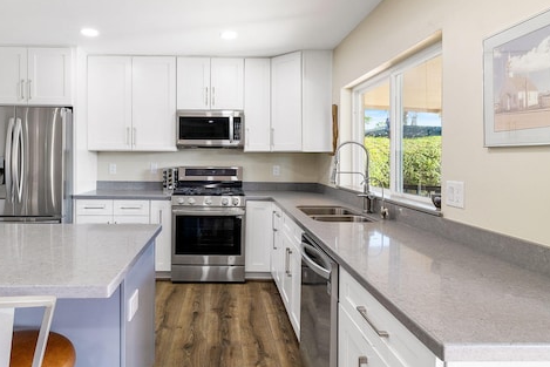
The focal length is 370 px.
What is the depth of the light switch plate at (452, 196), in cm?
168.0
